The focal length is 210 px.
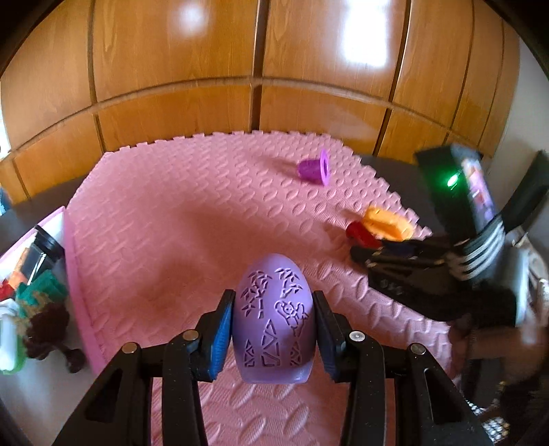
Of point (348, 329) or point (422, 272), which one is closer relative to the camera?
point (348, 329)

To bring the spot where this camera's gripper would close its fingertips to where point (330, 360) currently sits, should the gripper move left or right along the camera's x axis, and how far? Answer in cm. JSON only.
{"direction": "right", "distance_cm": 2.2}

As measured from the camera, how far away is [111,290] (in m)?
0.155

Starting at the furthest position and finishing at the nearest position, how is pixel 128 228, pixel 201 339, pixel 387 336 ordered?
pixel 128 228 > pixel 387 336 > pixel 201 339

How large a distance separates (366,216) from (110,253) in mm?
310

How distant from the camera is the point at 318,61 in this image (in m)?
0.348

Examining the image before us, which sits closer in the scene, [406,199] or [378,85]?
[406,199]

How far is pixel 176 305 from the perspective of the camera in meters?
0.161

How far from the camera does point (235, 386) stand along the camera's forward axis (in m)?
0.123

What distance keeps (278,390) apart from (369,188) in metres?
0.329

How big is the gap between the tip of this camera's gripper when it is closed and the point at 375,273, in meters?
0.073

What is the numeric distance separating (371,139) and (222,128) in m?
0.428

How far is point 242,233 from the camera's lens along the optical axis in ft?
0.750

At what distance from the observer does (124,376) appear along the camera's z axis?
0.046 m

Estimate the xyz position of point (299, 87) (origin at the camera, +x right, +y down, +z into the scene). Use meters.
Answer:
(0.059, -0.350, 0.393)

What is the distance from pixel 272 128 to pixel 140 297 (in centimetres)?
45.7

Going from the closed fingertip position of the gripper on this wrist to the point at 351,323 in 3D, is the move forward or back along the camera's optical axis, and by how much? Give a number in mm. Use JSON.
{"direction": "forward", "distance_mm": 37}

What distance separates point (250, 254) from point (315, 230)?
0.276ft

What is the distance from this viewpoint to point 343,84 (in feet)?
1.311

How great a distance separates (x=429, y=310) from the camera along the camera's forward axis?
92 mm

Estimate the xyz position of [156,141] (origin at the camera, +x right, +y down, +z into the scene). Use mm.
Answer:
(-264, -219, 387)

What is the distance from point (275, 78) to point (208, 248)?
1.326ft

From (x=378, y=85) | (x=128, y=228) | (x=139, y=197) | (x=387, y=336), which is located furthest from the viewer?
(x=378, y=85)

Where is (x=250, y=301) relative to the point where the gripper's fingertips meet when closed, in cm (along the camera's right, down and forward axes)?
(-1.0, -0.6, -3.5)

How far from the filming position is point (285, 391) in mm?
124

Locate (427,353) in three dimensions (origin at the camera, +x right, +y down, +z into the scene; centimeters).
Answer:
(6.0, 4.5, 5.7)

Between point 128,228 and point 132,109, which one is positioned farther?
point 132,109
